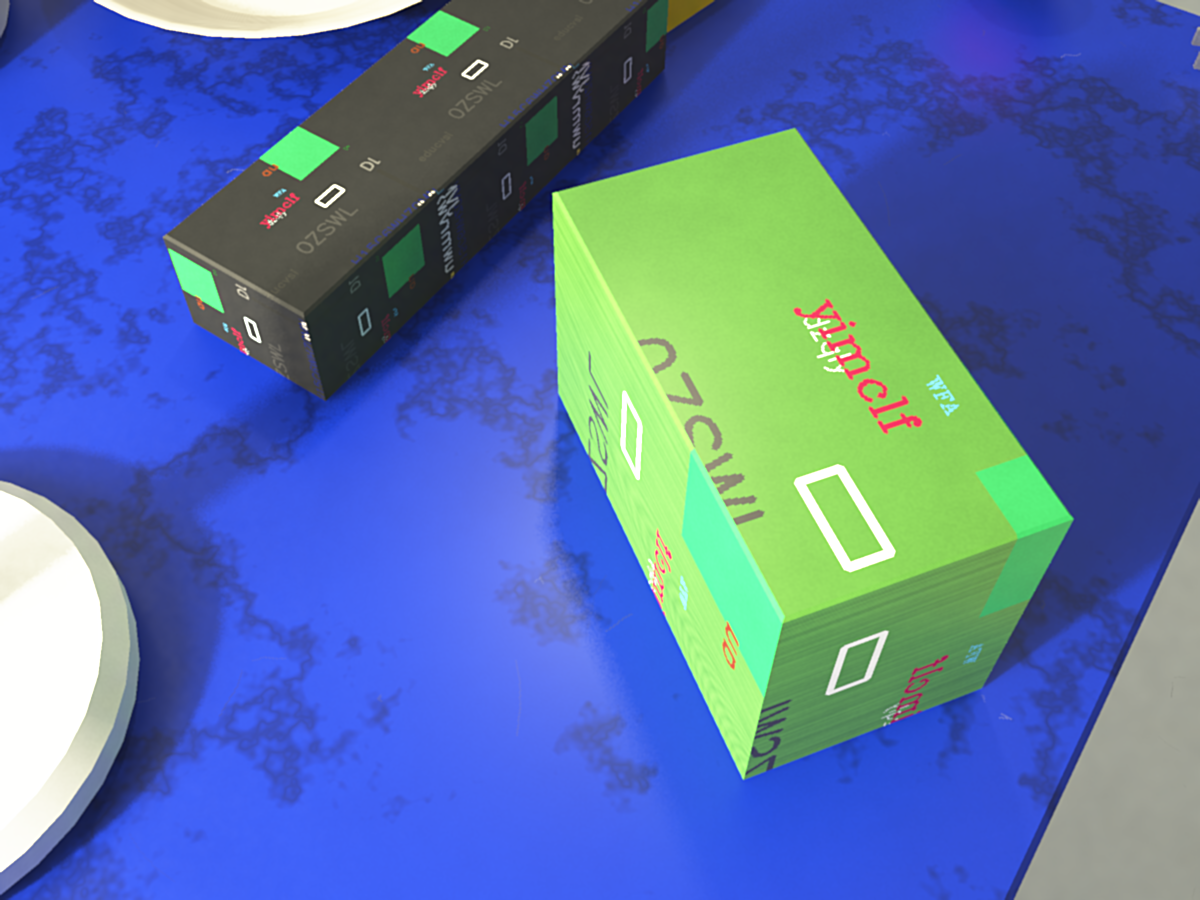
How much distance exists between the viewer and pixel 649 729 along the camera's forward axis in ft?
1.036

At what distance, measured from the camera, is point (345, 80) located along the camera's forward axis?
451 mm

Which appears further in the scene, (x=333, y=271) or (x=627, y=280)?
(x=333, y=271)

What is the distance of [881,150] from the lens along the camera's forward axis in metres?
0.433

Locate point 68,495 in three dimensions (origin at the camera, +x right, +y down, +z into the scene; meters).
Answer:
(-0.140, 0.012, 0.353)

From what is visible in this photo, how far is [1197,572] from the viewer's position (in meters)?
1.231

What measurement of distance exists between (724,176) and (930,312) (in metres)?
0.106

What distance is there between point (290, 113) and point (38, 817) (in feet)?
0.803

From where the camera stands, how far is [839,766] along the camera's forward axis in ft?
1.019

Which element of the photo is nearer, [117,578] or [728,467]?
[728,467]

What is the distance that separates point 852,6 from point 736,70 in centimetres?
5.6

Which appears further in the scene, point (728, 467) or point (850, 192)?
point (850, 192)

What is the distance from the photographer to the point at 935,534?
25.7 cm

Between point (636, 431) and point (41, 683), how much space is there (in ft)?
0.477

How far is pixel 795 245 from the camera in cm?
30.2

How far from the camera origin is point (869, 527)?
0.258 m

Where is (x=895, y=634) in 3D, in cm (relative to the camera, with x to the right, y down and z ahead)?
(6.0, 3.7, 27.3)
